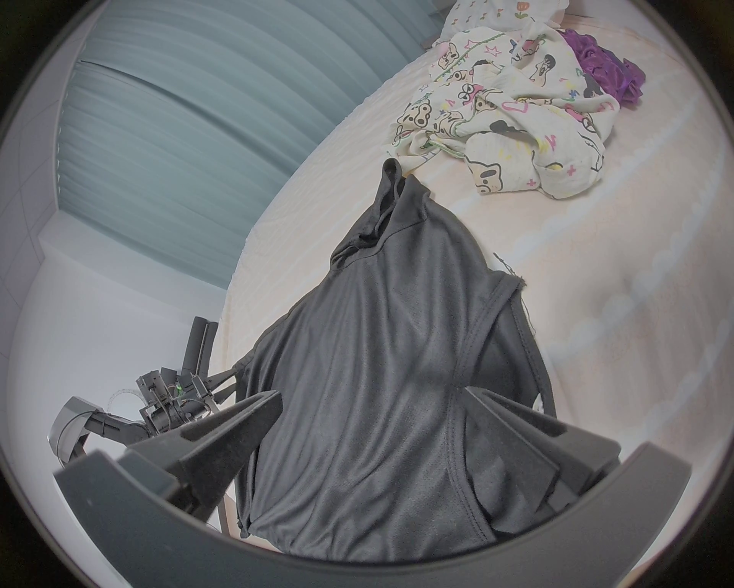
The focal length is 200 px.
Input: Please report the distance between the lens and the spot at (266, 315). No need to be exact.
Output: 429 mm.
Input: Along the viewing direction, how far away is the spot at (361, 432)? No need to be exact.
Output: 160 mm.
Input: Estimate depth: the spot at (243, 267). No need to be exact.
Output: 922 mm.
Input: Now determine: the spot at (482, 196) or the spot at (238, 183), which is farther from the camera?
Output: The spot at (238, 183).
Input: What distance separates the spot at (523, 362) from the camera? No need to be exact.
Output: 104 mm.
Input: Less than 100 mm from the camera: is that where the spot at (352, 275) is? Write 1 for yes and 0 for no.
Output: 0
